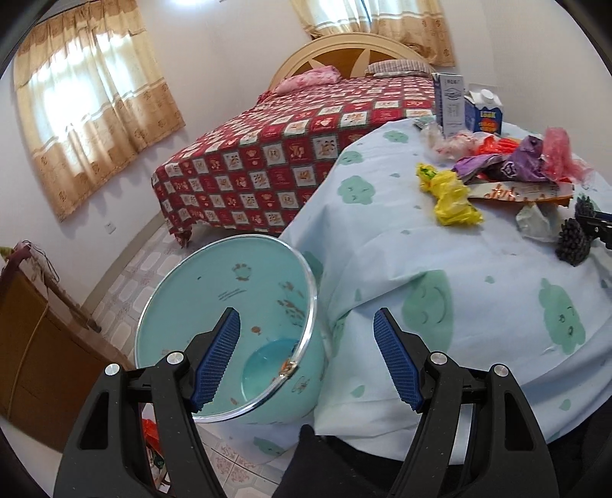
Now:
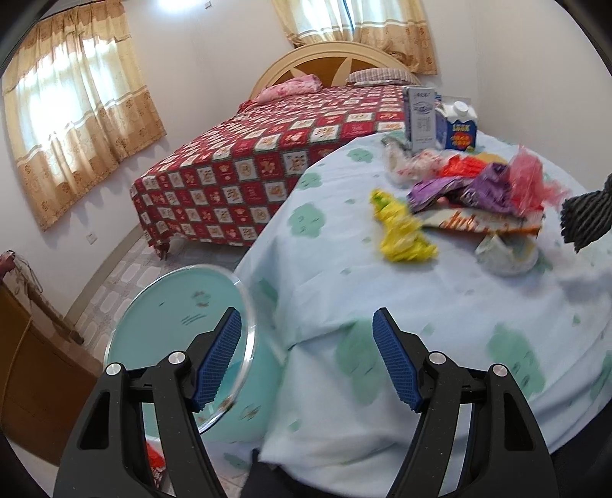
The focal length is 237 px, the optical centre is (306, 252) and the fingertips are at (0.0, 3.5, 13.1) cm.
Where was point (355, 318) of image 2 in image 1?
[422, 271]
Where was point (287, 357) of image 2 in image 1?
[339, 325]
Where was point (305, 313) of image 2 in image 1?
[369, 272]
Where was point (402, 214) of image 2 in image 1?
[454, 179]
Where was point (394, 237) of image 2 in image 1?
[448, 200]
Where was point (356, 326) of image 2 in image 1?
[425, 278]
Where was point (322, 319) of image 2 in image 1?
[390, 274]
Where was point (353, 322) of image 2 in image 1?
[422, 274]
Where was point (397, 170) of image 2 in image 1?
[436, 148]
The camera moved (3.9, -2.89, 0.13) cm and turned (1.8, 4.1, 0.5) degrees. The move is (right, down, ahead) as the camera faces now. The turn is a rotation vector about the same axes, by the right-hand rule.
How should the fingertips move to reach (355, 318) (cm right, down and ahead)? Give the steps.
Same point in image 1: (422, 271)
Lens distortion: too large to triangulate
Depth by eye ≈ 16.1 cm
Right of the camera ≈ 3.5 cm
Down from the camera ≈ 4.7 cm
Offset = (right, down, depth) - fingertips = (3.5, 4.7, 16.1) - (0.0, 3.5, 13.1) = (3.5, 1.2, 3.0) cm
Between the fingers? no
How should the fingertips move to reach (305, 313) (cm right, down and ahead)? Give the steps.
Same point in image 1: (369, 272)
Lens distortion: small
Without the rotation = (369, 272) rotated by (-1.8, -4.1, -0.5) degrees = (352, 279)
Shift in x = 352 - 305 = 47 px
Pixels from centre = 352 - 306 = 46 px
Depth = (focal length × move right - pixels from centre × move ahead) / shift = (237 × 3.9 - 46 × 0.13) / 47 = (924.3 - 5.98) / 47 = 918.32 / 47 = 19.5 cm
Right of the camera ≈ 0.0 cm
Down from the camera ≈ 5.2 cm
Offset = (right, down, depth) - fingertips = (0.0, 5.2, 19.5) - (0.0, 3.5, 13.1) = (0.0, 1.7, 6.4) cm
Between the fingers? no
